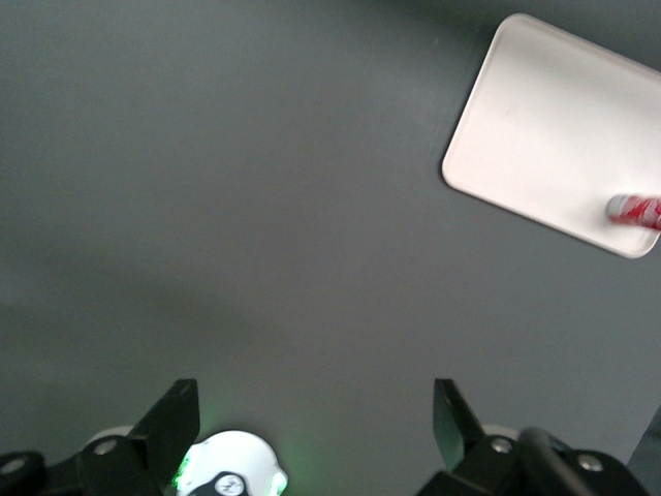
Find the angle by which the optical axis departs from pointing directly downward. About 11°.
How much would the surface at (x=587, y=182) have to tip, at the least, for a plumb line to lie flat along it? About 90°.
